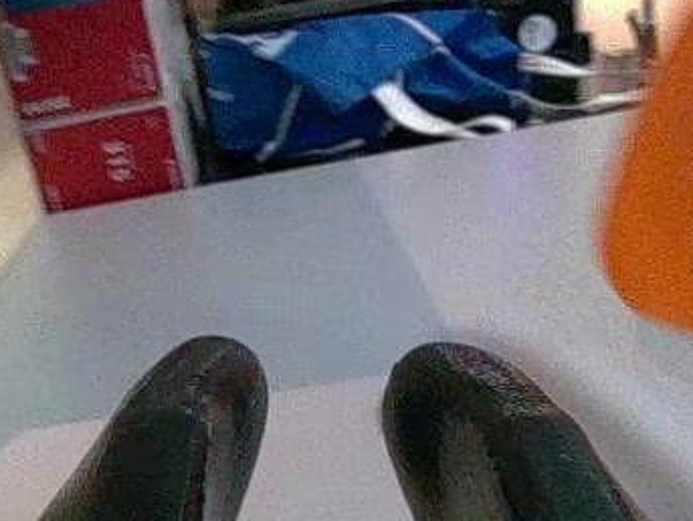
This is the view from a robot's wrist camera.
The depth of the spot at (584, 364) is 421 millimeters.
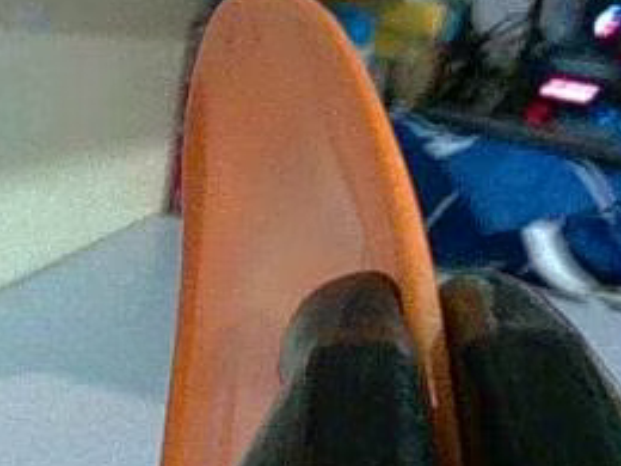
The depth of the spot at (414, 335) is 82 millimeters.
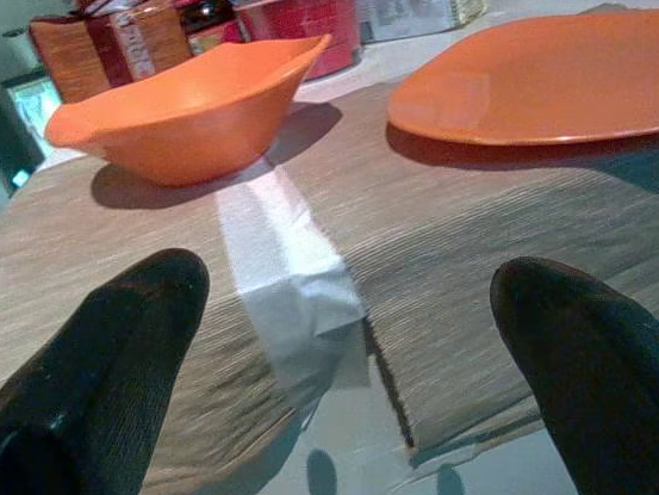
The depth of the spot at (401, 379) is 233 millimeters.
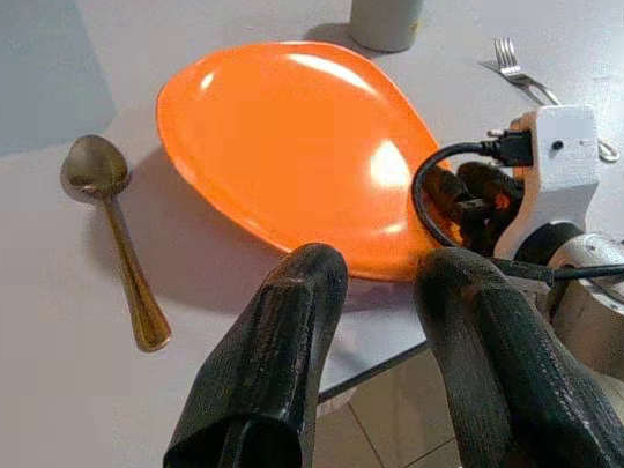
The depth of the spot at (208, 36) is 504 millimeters.
